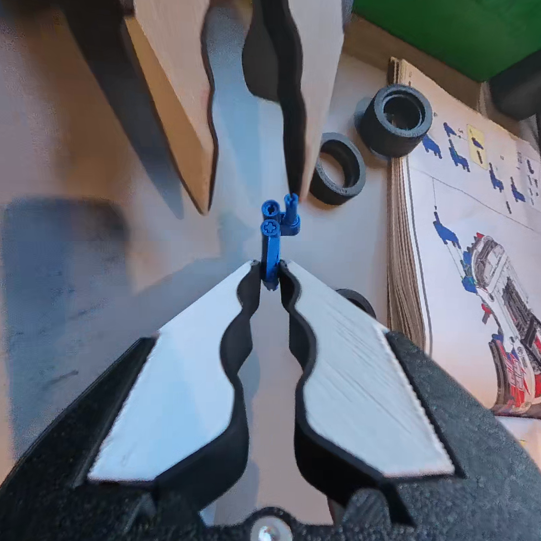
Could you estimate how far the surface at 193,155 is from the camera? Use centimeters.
13.6cm.

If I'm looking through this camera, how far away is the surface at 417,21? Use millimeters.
302mm, roughly.

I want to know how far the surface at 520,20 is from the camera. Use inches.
Its depth is about 11.5in.

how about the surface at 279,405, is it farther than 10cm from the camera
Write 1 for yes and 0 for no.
1

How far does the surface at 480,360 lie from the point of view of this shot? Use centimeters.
22.8cm or so.

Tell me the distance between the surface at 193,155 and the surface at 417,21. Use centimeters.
Around 26.4cm, point to point.

